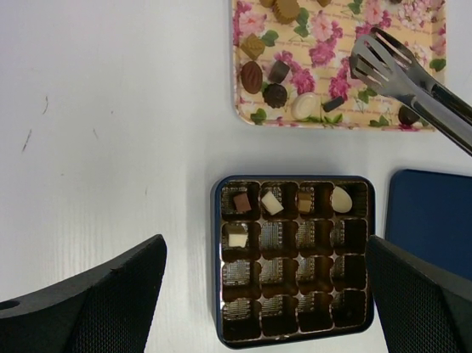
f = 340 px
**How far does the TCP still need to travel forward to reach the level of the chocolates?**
10.7 inches

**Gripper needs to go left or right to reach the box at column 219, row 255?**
left

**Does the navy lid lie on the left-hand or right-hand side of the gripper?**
right

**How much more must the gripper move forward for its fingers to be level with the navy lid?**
8.0 inches

